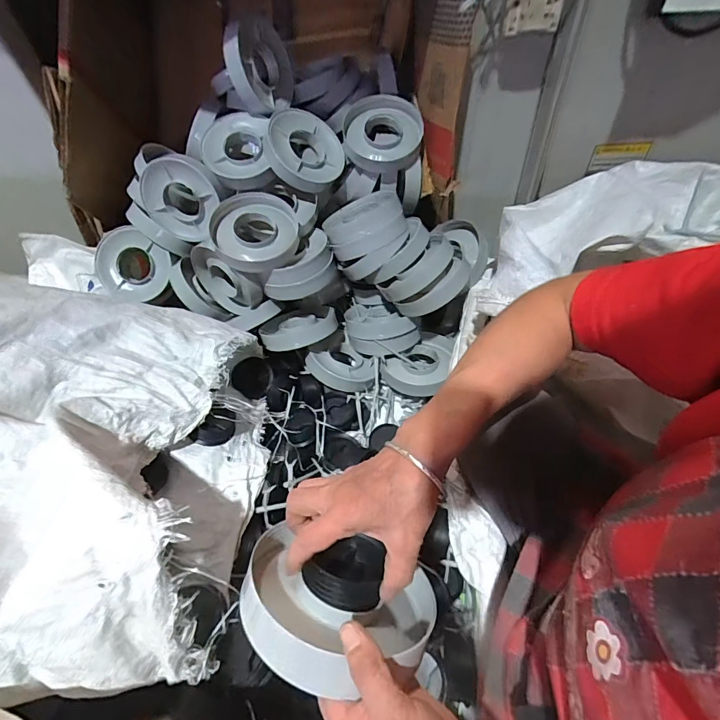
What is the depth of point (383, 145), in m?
0.77
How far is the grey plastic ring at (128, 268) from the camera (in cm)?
83.6
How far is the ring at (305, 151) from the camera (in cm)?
78.0
